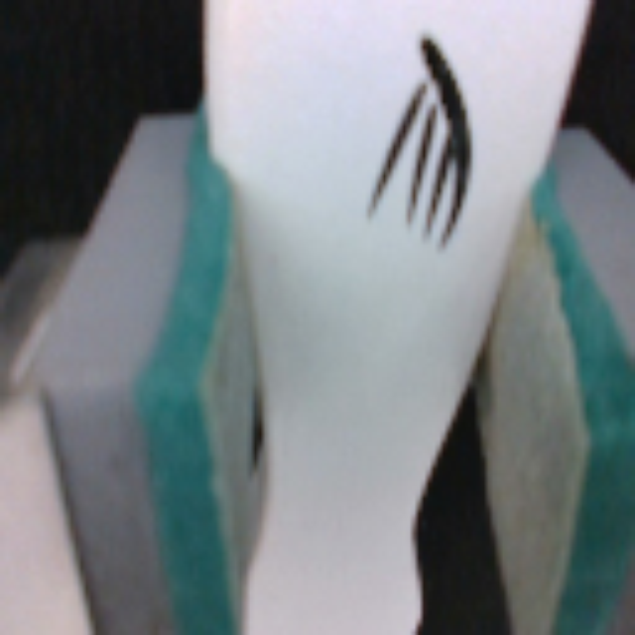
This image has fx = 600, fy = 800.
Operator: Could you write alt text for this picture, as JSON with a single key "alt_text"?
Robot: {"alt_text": "Close-up of a smooth white object with black curved markings between two padded gripper jaws, against a dark background."}
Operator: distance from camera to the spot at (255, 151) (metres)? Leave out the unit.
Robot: 0.063
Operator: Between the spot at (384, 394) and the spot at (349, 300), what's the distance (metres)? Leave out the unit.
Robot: 0.012
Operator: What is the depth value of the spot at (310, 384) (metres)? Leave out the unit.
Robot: 0.076
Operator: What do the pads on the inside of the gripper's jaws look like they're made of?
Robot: They look like a soft foam or sponge-like material.
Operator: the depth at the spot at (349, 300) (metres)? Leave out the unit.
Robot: 0.070
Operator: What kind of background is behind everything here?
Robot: A plain, very dark background
